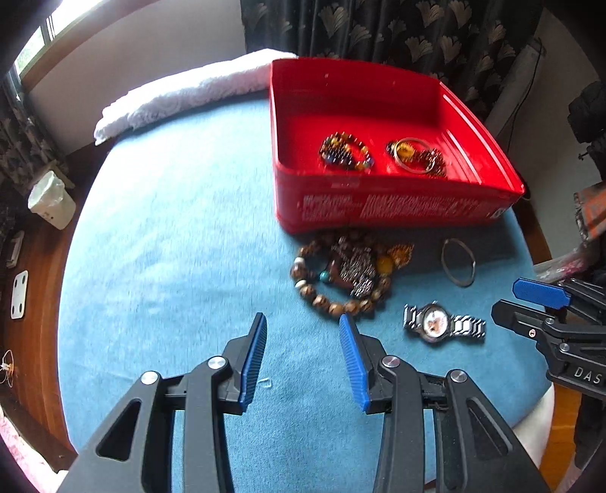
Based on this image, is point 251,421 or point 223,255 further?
point 223,255

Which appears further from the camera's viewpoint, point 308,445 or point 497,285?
point 497,285

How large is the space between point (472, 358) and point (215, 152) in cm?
32.0

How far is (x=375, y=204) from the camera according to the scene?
0.15 meters

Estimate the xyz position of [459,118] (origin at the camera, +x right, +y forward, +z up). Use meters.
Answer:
(0.210, 0.216, 0.187)

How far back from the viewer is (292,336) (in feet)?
0.50

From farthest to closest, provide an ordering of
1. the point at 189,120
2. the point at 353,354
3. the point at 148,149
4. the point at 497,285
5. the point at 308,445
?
the point at 189,120 → the point at 148,149 → the point at 497,285 → the point at 308,445 → the point at 353,354

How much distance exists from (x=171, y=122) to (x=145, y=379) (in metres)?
0.33

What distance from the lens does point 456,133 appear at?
23.3 centimetres

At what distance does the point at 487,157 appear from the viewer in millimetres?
191

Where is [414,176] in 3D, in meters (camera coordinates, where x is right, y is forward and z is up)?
(0.071, 0.129, 0.051)

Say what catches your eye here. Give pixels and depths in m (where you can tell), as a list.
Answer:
- white bin (51, 199)
- thin metal bangle (457, 261)
- folded white towel (181, 94): 0.233 m
- silver wristwatch (440, 322): 0.151 m
- metal ring (413, 155)
- beaded bracelet (345, 151)

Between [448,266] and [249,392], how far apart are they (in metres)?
0.19

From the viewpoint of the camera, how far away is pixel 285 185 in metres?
0.13

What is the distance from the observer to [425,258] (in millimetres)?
181

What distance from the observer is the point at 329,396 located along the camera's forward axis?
5.34 inches

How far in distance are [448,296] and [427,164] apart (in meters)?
0.15

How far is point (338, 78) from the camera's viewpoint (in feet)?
0.79
